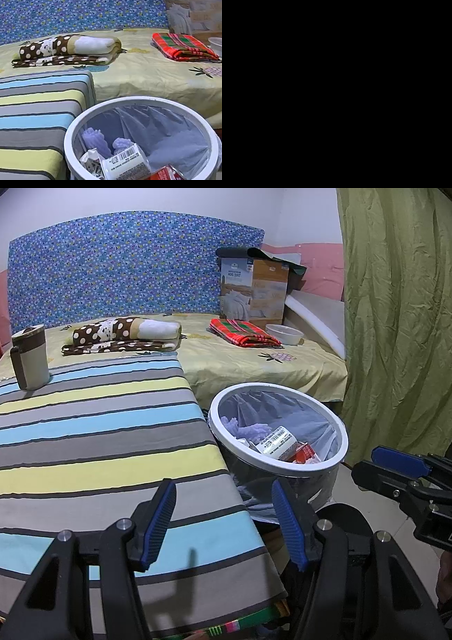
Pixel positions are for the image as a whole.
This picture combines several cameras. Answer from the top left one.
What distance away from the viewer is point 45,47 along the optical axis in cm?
92.7

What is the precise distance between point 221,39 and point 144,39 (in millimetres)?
497

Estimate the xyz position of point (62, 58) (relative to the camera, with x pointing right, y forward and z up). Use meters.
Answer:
(-0.218, 0.925, 0.152)

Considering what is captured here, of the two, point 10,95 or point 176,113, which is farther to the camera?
point 10,95

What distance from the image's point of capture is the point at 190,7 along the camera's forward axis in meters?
1.10

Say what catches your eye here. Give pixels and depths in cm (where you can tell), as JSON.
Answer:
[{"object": "white labelled cup", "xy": [126, 165], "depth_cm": 27.1}, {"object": "clear plastic liner", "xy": [172, 136]}, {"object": "red wrapper", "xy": [161, 178], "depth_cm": 27.1}]

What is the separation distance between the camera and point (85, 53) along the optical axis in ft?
2.92

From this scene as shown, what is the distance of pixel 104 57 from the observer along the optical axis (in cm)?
88.3

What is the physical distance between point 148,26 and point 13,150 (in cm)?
148.9

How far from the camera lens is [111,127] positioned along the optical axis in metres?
0.41

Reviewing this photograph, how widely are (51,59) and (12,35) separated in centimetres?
86.3

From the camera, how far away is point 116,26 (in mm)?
1566

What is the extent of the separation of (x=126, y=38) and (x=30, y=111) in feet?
3.45

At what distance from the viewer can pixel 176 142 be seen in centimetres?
37.5

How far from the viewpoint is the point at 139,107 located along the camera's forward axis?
41.2cm

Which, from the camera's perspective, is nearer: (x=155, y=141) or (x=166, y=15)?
(x=155, y=141)

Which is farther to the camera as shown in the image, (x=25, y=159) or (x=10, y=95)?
(x=10, y=95)

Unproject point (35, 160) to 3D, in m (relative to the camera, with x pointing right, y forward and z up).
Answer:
(-0.107, 0.267, -0.100)
